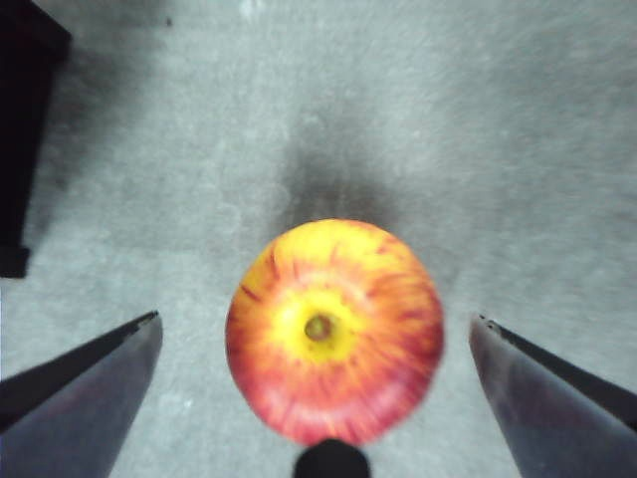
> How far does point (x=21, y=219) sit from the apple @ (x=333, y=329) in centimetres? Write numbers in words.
seventeen centimetres
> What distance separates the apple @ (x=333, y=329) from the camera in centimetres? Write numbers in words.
thirteen centimetres
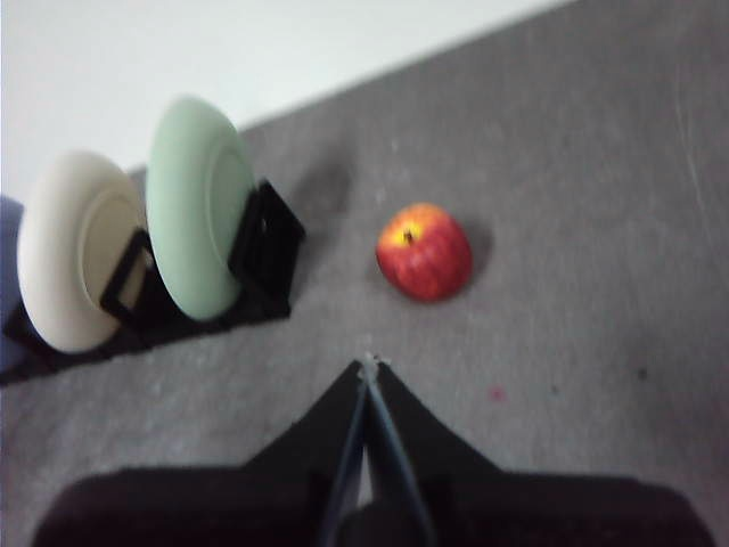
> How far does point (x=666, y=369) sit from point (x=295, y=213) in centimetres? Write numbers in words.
forty centimetres
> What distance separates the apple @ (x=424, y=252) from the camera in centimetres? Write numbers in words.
thirty-eight centimetres
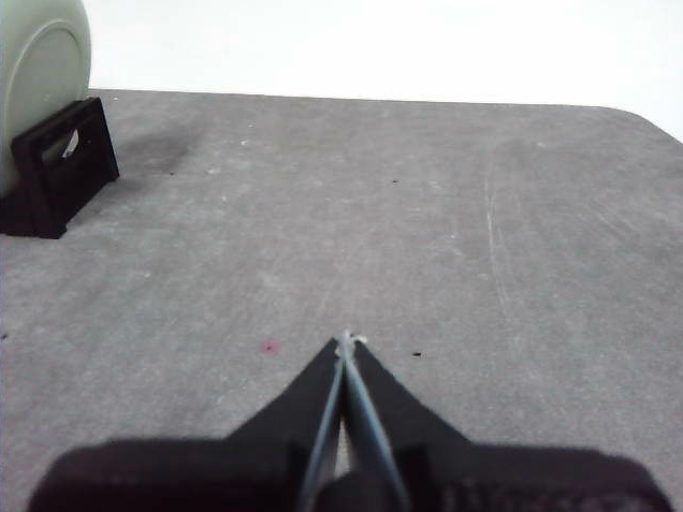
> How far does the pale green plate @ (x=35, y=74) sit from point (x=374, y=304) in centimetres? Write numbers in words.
twenty-nine centimetres
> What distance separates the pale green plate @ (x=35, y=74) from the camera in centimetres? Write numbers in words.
thirty-five centimetres
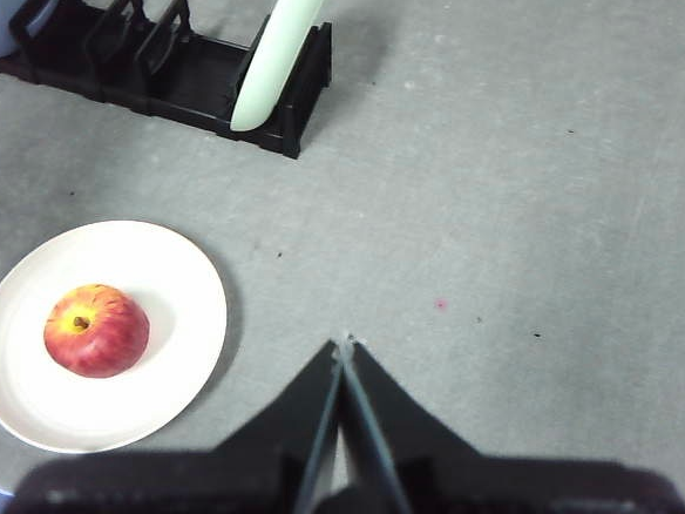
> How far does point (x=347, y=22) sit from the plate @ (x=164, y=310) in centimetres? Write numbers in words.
forty-one centimetres
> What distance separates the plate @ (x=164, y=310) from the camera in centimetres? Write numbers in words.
forty-eight centimetres
